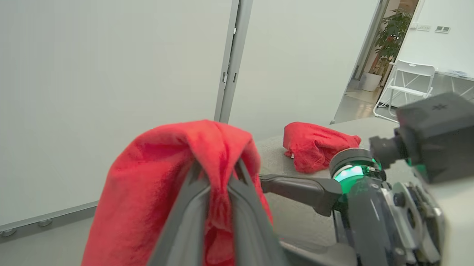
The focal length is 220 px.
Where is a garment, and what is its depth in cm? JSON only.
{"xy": [313, 141], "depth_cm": 48.6}
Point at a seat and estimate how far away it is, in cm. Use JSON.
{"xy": [424, 70], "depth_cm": 290.7}
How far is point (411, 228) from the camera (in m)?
0.12
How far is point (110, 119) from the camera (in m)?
0.61
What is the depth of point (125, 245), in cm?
9.1
